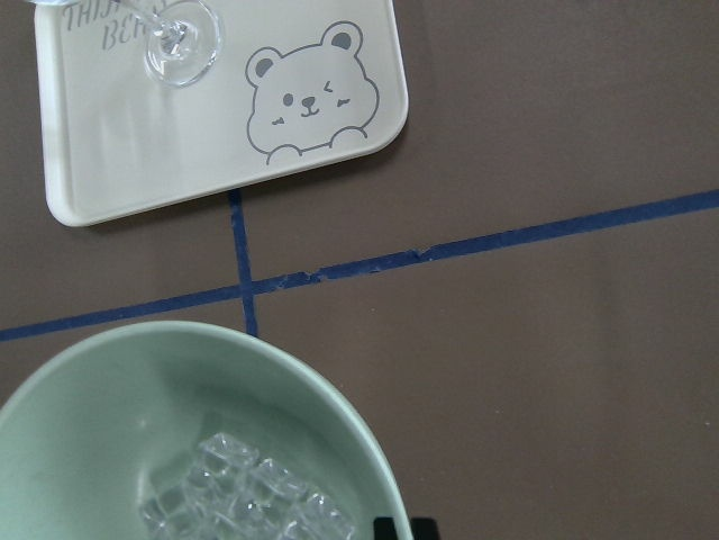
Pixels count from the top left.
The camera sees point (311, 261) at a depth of 14.6 in.
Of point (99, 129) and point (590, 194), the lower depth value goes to point (590, 194).
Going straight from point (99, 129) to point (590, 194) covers 15.2 in.
